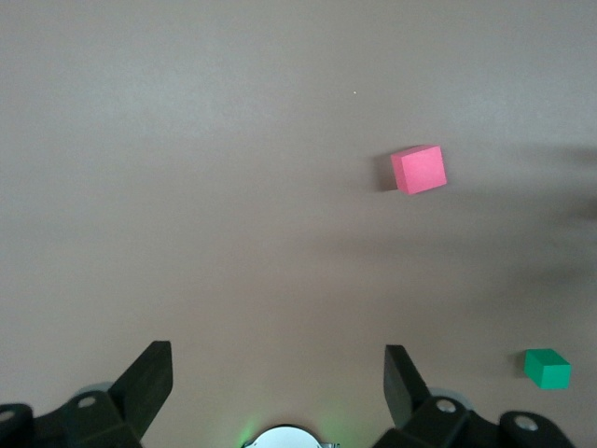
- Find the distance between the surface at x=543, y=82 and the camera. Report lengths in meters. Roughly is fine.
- 0.56m
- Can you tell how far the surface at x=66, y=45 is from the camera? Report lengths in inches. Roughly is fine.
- 21in
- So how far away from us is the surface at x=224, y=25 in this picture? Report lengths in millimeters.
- 541mm
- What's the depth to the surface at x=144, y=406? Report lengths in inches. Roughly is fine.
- 5in
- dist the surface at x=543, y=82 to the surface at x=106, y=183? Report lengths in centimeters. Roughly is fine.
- 72cm
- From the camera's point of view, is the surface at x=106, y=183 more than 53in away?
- no
